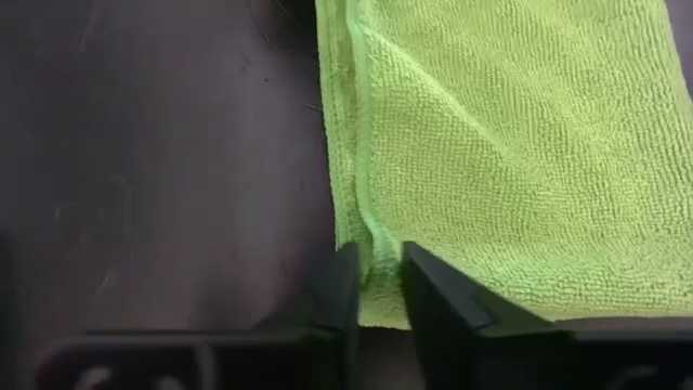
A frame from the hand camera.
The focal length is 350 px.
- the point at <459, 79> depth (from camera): 140 mm
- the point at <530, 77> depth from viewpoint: 140 mm
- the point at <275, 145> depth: 145 mm
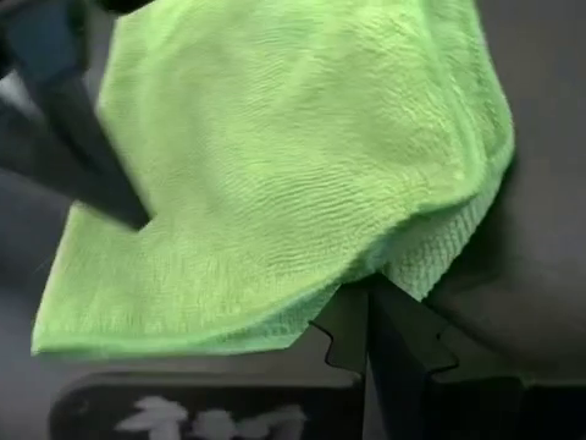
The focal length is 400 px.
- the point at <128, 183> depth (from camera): 152 mm
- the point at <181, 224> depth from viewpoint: 171 mm
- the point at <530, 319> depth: 93 mm
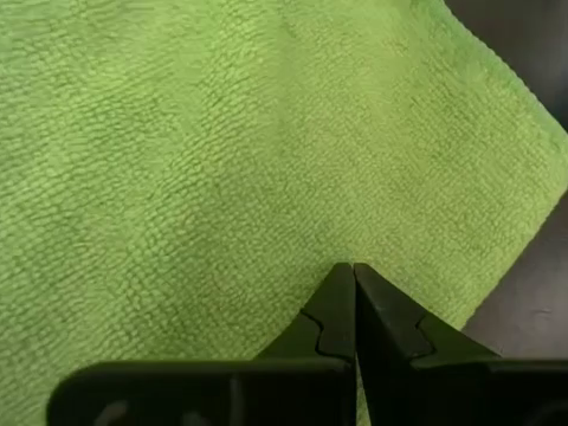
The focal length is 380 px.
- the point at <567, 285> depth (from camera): 141 mm
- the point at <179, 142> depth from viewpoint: 103 mm
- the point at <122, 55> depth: 103 mm
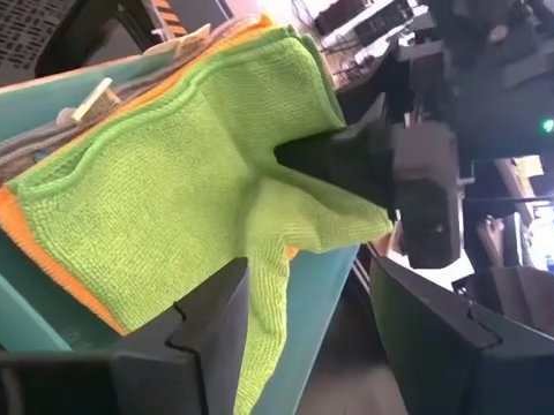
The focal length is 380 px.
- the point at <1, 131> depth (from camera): 141 mm
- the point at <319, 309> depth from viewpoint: 248 mm
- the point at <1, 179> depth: 144 mm
